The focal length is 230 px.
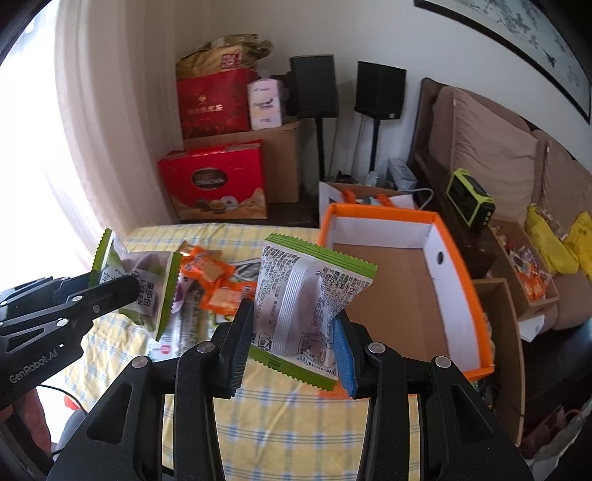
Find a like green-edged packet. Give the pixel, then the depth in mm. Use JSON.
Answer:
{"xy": [311, 307], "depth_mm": 107}

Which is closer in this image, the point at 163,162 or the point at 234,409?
the point at 234,409

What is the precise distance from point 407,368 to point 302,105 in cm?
76.1

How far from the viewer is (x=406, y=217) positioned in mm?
308

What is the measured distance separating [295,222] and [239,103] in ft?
1.334

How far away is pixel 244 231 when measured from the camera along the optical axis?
39.4 cm

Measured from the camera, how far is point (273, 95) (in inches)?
22.41

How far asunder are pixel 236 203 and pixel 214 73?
1.384 feet

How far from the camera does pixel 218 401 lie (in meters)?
0.194

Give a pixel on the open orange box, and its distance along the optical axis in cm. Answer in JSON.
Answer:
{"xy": [459, 289], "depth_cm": 22.0}

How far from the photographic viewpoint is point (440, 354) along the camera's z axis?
8.33 inches

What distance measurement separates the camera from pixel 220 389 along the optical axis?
0.204ft

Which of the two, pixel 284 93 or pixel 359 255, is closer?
pixel 359 255

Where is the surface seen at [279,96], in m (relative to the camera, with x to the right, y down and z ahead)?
(-0.031, -0.453, 0.580)

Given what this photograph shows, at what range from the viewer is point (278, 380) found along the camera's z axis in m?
0.215

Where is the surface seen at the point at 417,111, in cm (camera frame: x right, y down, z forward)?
(57.3, -60.7, 77.9)

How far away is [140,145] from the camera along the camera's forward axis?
43.2 cm

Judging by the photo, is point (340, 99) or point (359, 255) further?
point (340, 99)

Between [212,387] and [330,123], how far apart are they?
40.02 inches
